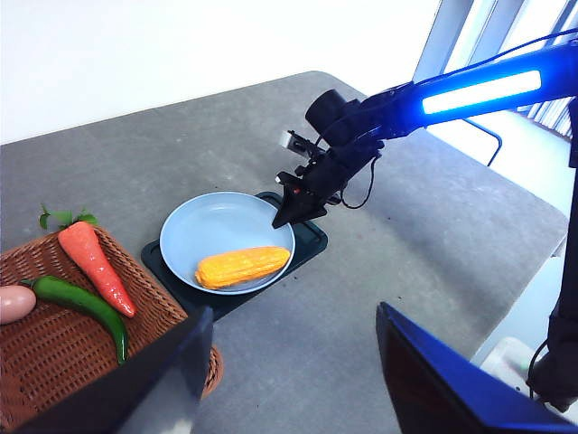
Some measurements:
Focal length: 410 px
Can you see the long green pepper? Yes.
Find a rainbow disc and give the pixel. No rainbow disc in view.
